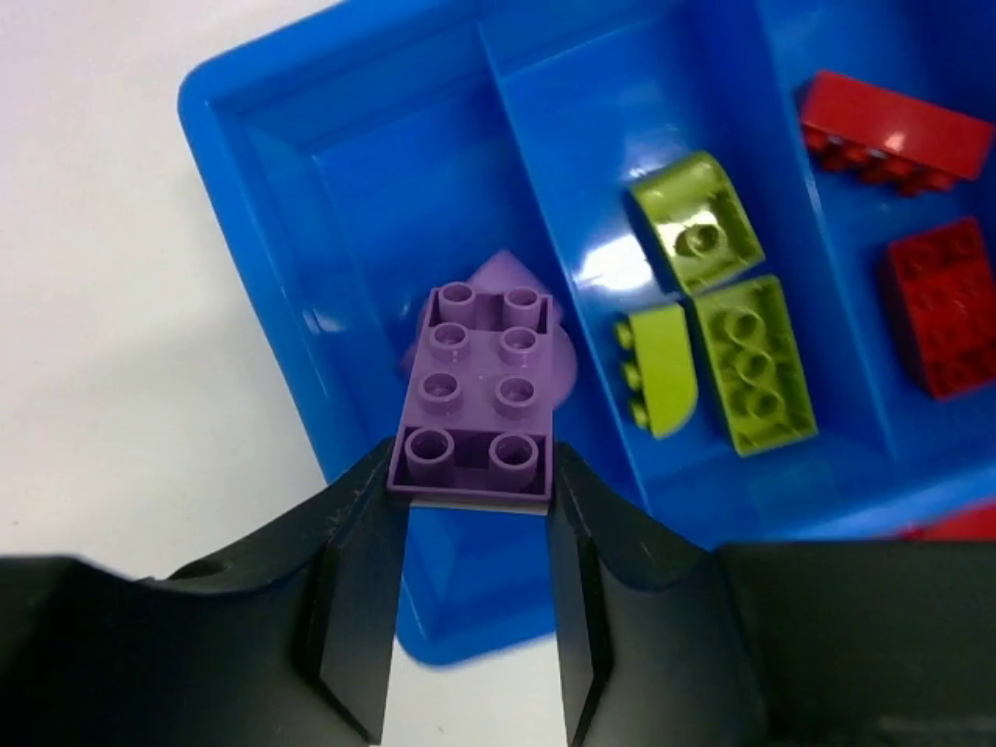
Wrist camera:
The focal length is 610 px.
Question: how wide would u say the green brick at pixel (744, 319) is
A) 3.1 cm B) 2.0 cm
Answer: A

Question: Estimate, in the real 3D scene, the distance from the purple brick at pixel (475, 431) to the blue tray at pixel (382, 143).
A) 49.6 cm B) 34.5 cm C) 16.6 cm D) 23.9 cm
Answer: C

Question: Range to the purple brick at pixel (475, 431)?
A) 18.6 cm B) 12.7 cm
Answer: B

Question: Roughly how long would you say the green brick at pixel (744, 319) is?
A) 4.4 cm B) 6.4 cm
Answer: B

